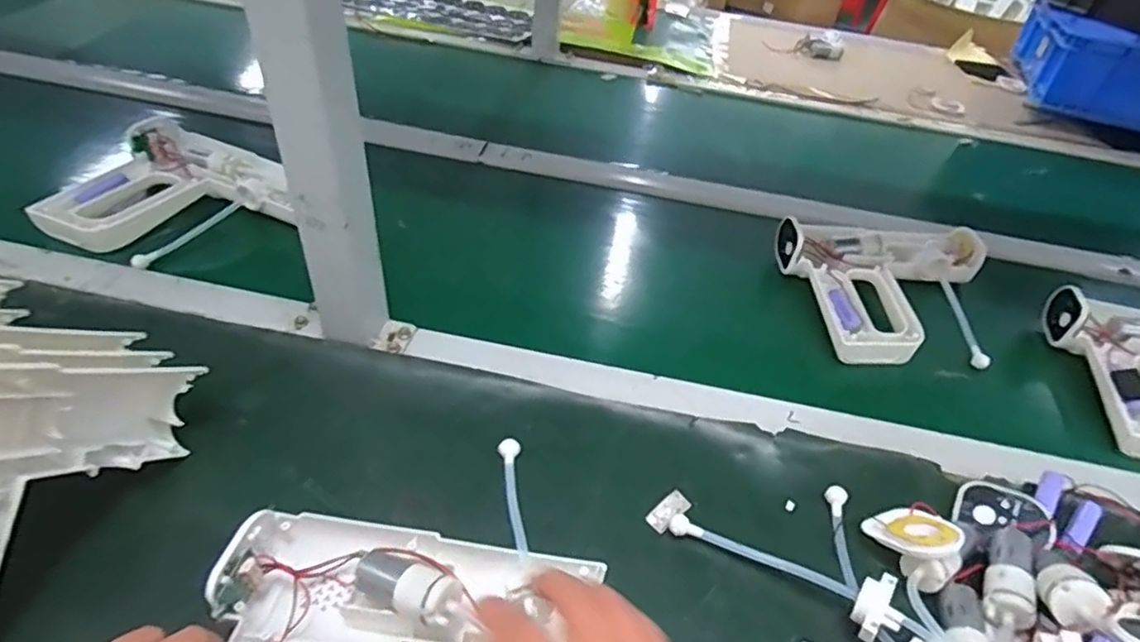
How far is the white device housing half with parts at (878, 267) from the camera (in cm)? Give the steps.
Edges: (773, 248), (987, 257)
Actual size ≈ 21.3 cm
Size in pixels = sqrt((987 - 773)^2 + (257 - 248)^2) = 214 px
Focal length ≈ 640 px
Depth = focal length * actual size / size in pixels = 640 * 21.3 / 214 = 63.7 cm
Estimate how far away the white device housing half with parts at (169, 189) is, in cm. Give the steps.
Edges: (39, 229), (275, 161)
Actual size ≈ 24.5 cm
Size in pixels = sqrt((275 - 39)^2 + (229 - 161)^2) = 246 px
Depth = focal length * actual size / size in pixels = 640 * 24.5 / 246 = 63.7 cm
